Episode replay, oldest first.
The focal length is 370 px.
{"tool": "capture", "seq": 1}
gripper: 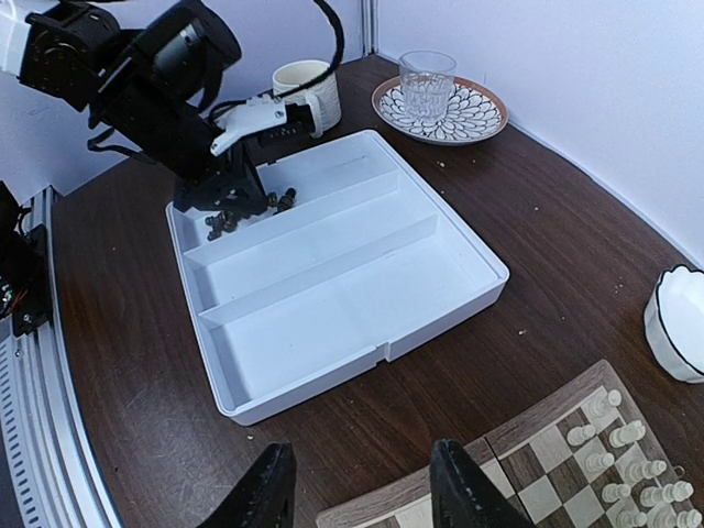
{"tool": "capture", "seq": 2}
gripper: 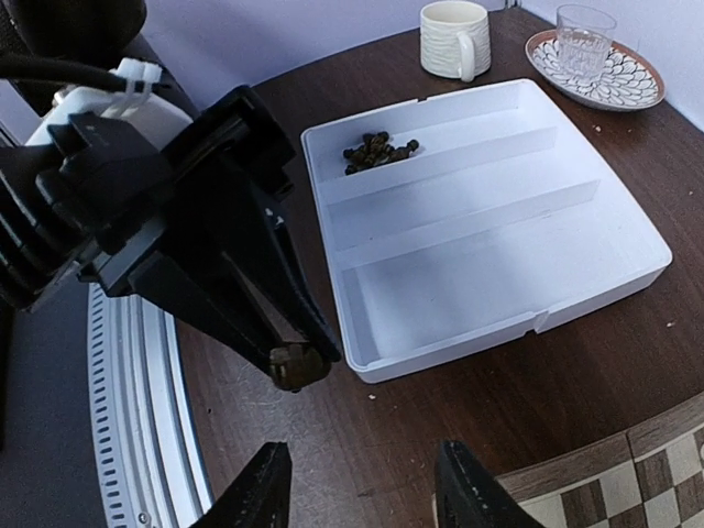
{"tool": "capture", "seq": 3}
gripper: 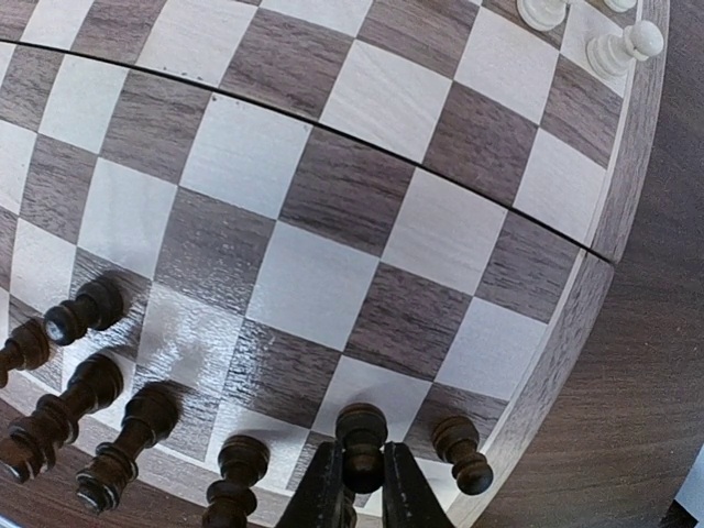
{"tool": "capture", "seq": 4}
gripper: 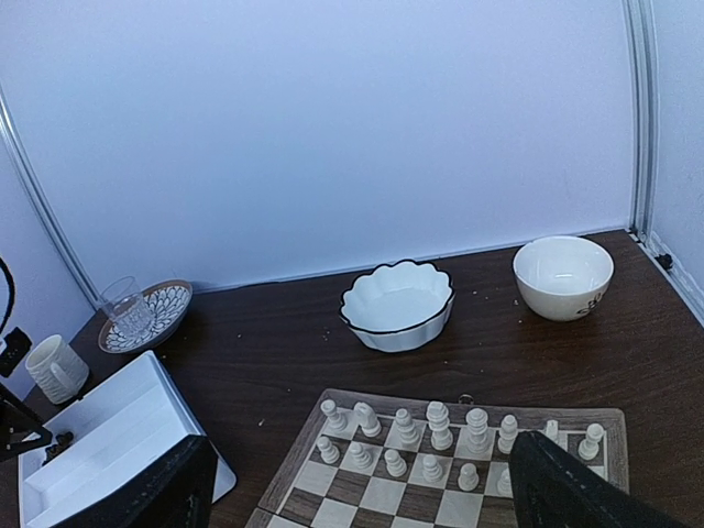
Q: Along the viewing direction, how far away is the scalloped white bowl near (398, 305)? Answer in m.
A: 0.483
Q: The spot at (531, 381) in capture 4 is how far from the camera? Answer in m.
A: 0.331
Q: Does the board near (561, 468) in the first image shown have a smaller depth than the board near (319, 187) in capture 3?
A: no
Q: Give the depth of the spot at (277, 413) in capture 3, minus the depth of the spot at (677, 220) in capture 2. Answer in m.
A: -0.180
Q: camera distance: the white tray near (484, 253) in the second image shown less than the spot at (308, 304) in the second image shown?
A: no
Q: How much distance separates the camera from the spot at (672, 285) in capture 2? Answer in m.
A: 0.260
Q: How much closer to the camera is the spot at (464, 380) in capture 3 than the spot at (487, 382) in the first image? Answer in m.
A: 0.196
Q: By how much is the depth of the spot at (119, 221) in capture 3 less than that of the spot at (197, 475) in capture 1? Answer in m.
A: 0.167
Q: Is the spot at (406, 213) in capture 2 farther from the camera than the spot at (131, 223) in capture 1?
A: no
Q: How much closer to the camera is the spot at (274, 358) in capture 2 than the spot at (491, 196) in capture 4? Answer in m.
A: 0.420
